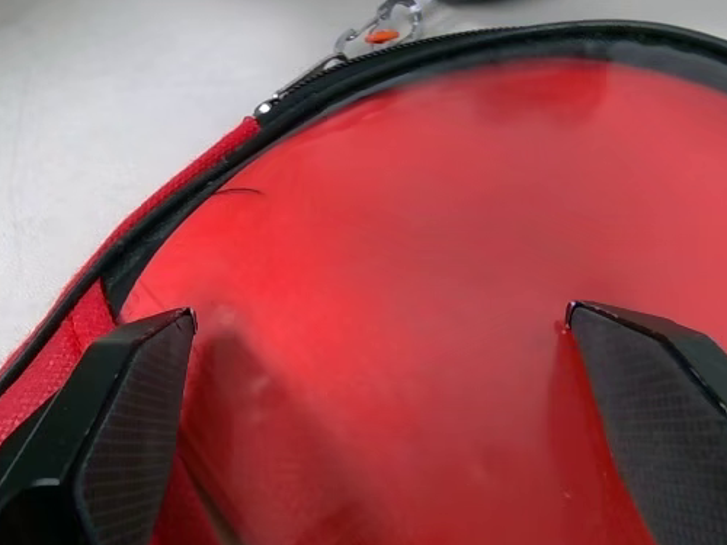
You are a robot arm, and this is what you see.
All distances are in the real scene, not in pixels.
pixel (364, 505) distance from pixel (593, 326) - 4.7 cm
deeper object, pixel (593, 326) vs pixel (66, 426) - pixel (593, 326)
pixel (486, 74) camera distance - 13.6 cm
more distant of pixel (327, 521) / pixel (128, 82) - pixel (128, 82)
